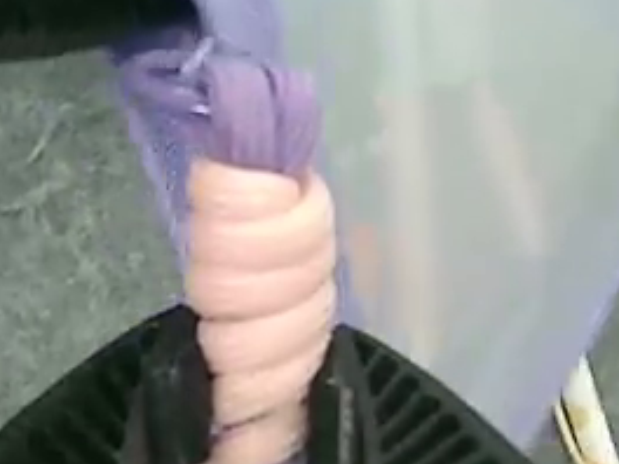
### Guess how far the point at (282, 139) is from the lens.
0.125 m

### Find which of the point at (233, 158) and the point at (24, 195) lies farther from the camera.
the point at (24, 195)

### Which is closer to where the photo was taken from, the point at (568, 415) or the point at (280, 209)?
the point at (280, 209)

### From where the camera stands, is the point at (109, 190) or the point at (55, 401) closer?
the point at (55, 401)

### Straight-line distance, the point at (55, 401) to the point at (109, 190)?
0.168 m

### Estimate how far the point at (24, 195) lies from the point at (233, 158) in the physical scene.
0.160 m

